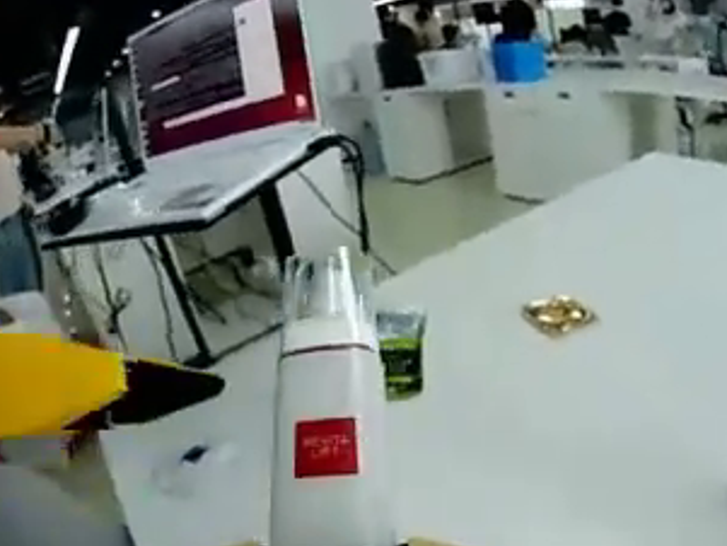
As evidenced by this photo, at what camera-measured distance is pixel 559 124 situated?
2.703 m

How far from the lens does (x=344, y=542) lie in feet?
0.322

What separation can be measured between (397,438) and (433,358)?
0.357ft

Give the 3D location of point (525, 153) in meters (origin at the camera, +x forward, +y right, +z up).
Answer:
(2.981, 0.991, 0.746)

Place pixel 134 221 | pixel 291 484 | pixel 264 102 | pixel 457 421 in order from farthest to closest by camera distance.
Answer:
pixel 264 102 > pixel 134 221 > pixel 457 421 > pixel 291 484

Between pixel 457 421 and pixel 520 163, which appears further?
pixel 520 163

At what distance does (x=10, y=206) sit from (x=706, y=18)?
5.965 metres

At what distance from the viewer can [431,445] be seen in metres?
0.367

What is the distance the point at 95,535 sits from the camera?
0.997 ft

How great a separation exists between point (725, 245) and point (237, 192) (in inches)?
24.21

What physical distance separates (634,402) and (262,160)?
461 millimetres

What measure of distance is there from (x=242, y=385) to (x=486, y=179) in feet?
11.540

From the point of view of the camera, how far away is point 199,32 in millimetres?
681

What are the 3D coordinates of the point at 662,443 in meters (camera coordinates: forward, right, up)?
(0.310, 0.219, -0.117)

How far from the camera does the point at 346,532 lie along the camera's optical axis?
100 mm

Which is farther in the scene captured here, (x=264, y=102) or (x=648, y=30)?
(x=648, y=30)

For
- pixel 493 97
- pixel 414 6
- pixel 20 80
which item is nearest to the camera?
pixel 493 97

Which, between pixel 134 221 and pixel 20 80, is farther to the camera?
pixel 20 80

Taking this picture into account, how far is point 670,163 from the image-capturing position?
3.068 feet

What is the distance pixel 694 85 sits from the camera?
2.296 metres

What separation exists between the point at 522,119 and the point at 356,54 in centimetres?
186.2

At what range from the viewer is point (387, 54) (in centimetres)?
372.5

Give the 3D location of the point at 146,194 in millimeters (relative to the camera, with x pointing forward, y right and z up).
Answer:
(624, -282, 108)
